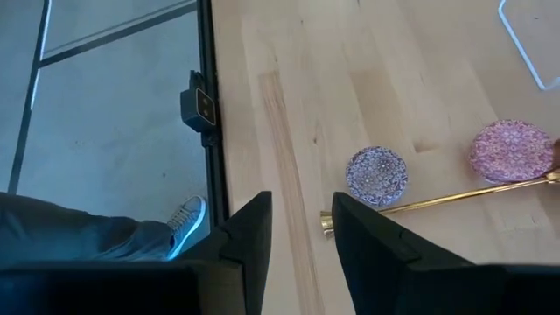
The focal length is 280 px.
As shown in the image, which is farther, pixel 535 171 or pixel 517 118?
pixel 517 118

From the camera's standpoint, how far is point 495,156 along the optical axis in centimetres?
27.1

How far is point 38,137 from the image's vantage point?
66.66 inches

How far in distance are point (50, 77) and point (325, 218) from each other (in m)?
2.269

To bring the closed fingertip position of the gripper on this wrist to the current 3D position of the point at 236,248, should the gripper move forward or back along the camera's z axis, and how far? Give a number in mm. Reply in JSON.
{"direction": "back", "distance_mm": 45}

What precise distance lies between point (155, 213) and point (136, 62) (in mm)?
936

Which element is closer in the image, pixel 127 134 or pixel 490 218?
pixel 490 218

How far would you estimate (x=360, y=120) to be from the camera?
0.358 metres

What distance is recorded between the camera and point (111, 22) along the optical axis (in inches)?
73.34

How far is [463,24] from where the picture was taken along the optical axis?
0.364 m

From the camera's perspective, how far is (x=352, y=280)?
8.7cm

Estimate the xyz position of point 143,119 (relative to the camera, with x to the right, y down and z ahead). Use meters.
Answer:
(-0.726, -0.197, 1.511)

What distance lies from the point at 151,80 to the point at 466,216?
1.655 meters

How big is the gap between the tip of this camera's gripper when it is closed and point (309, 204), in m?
0.238

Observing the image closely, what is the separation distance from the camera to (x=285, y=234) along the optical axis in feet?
1.111

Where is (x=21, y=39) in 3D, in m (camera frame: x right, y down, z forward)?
(-1.913, -0.865, 2.094)

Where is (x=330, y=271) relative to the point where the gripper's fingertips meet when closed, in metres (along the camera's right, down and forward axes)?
(0.046, 0.109, 0.203)

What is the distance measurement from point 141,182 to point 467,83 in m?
1.399

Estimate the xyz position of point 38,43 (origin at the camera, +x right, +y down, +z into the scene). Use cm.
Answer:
(-172.7, -81.0, 201.8)

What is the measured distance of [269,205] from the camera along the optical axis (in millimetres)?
96

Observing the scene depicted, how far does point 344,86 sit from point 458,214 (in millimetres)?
204

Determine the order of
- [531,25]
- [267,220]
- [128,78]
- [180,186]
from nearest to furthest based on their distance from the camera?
[267,220] < [531,25] < [180,186] < [128,78]

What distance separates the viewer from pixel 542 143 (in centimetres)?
26.3

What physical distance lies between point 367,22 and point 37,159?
1977mm

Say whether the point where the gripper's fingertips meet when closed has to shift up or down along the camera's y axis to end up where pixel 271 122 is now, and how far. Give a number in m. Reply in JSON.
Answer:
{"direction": "up", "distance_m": 0.066}

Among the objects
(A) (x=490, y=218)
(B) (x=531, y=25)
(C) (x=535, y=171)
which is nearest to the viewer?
(C) (x=535, y=171)
